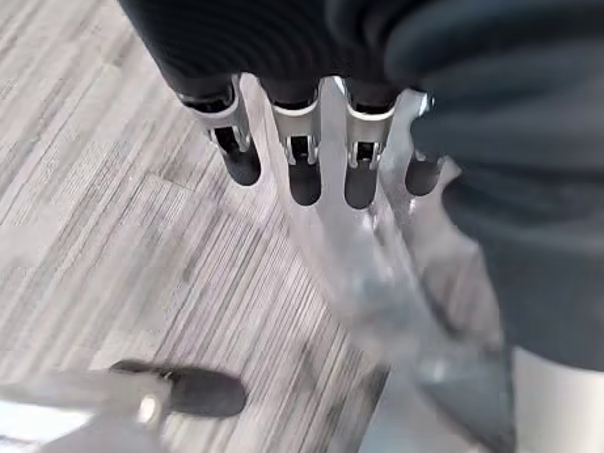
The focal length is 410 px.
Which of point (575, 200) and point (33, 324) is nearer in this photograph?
point (575, 200)

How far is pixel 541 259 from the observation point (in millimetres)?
56

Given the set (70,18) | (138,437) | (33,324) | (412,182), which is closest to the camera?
(412,182)

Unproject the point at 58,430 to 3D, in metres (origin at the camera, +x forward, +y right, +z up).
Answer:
(0.252, -0.147, -0.124)

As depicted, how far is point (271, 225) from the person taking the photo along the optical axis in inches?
23.75

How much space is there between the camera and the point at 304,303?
0.582 metres

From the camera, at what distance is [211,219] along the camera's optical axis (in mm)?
590

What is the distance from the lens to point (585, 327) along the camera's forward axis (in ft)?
0.185

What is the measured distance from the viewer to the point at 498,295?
0.068 meters

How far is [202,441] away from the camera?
510mm

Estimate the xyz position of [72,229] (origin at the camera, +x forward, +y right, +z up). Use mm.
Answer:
(558, -291, -7)

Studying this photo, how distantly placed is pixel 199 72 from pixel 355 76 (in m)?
0.035

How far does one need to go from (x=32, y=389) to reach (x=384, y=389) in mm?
409

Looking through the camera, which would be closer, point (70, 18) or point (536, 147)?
point (536, 147)

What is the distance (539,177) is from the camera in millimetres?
52

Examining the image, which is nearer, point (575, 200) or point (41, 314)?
point (575, 200)

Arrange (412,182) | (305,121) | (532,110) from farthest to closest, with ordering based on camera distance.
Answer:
1. (412,182)
2. (305,121)
3. (532,110)

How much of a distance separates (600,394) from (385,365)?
0.552 meters

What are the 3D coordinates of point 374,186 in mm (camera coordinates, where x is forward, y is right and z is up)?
(169, 30, 16)

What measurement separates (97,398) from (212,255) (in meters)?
0.300

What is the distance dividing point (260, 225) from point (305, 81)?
503 millimetres

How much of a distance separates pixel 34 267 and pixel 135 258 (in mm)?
113

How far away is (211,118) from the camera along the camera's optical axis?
0.135 metres
